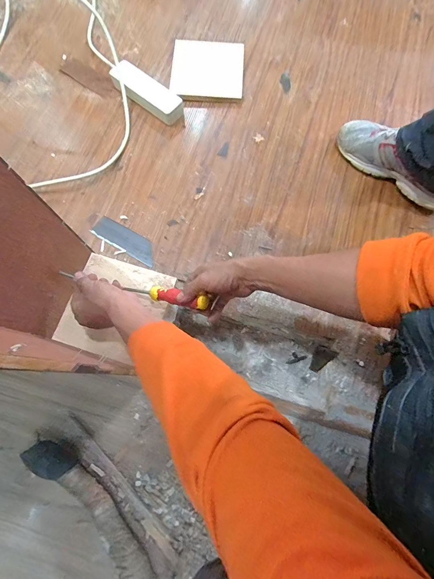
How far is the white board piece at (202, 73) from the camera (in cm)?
78.6
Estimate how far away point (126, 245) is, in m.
0.67
